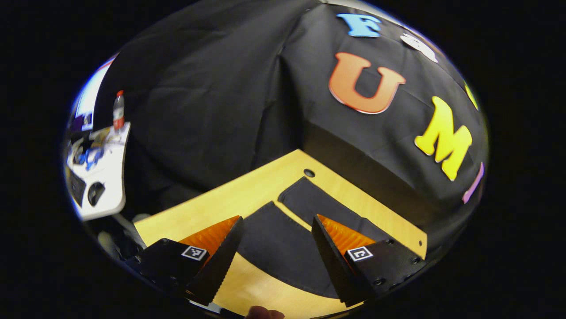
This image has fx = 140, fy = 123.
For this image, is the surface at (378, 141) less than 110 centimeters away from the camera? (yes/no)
yes
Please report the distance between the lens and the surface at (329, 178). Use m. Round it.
I'd say 0.54 meters.
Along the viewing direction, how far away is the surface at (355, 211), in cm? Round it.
40 centimeters, roughly.
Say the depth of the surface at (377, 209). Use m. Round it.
Estimated at 0.45 meters.
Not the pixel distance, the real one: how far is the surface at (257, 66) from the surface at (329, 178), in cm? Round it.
Estimated: 64 centimeters.
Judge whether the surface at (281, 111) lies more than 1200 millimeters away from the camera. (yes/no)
no
